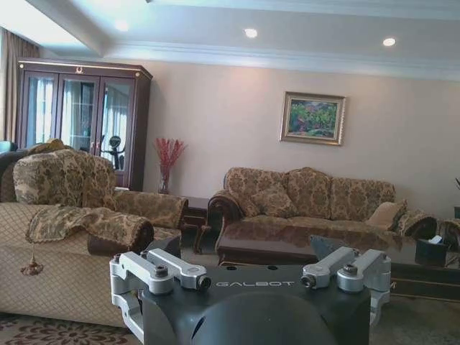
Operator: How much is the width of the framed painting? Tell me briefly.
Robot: Probably around 76.6 cm.
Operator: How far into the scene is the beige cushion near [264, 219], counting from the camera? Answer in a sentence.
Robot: The depth is 288.4 cm.
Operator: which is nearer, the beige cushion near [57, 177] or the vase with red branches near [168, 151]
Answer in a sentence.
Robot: The beige cushion is closest.
